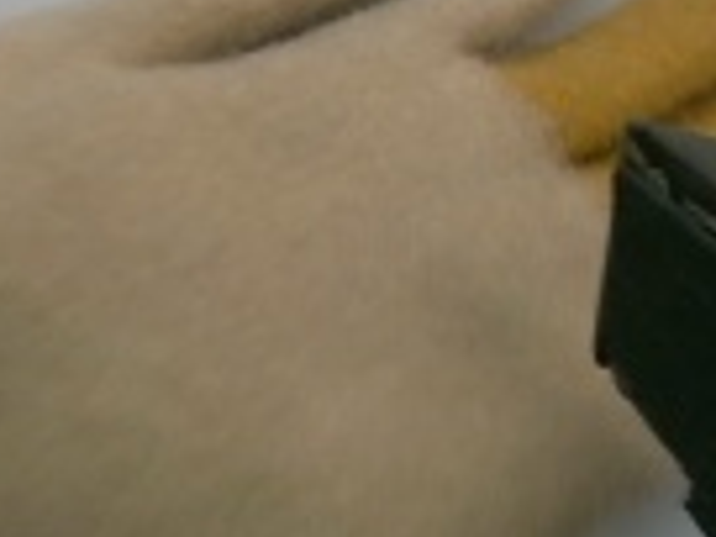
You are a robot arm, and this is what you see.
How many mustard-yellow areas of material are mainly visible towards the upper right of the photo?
One
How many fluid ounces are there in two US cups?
There are 16 US fluid ounces in two US cups.
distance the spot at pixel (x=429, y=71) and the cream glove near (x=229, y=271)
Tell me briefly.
They're about 3.9cm apart.
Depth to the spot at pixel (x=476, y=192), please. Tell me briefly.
Looks like 13.5cm.
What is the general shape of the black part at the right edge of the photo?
Angular, with straight edges
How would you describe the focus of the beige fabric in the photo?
Soft and blurry
